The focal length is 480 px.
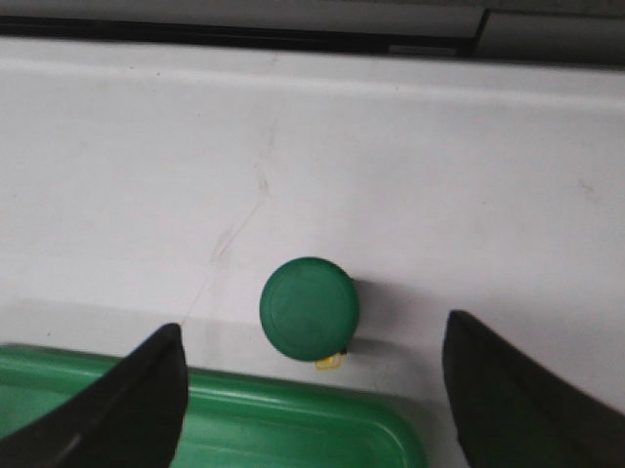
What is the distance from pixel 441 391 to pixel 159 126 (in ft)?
0.726

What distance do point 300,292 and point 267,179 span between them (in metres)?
0.110

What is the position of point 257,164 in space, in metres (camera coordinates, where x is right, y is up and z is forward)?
(-0.031, 0.035, 0.285)

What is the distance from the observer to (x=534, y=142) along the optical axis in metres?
0.272

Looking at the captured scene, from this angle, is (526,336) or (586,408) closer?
(586,408)

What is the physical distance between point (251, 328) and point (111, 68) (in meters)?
0.189

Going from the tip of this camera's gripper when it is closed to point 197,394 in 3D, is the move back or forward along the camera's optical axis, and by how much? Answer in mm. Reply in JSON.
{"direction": "forward", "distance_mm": 111}

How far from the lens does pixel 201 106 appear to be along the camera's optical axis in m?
0.297

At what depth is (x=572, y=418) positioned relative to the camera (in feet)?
0.229

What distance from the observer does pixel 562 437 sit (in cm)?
6.5

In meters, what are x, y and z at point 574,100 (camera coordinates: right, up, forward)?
(0.151, 0.069, 0.276)

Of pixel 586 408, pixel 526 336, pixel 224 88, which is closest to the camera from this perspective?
pixel 586 408

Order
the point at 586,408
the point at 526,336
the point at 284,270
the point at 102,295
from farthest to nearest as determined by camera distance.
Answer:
1. the point at 102,295
2. the point at 526,336
3. the point at 284,270
4. the point at 586,408

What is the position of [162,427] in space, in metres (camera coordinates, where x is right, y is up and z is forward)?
(-0.029, -0.041, 0.096)

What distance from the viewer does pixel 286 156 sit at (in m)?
0.284

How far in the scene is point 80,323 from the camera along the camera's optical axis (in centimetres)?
26.7

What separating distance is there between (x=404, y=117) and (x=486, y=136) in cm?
4.7

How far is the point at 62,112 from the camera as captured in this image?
1.001 ft

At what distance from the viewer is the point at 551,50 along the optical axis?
27.9 cm

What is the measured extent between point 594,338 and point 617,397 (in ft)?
0.096

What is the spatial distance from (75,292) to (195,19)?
0.177 m

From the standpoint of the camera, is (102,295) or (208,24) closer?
(102,295)

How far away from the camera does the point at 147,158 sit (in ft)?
0.959

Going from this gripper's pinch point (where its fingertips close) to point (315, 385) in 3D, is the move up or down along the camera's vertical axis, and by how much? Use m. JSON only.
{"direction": "down", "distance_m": 0.045}

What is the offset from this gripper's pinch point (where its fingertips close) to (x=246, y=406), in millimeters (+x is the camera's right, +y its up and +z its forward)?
(-32, -54, 110)

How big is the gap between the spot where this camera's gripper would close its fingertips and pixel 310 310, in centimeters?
6.9
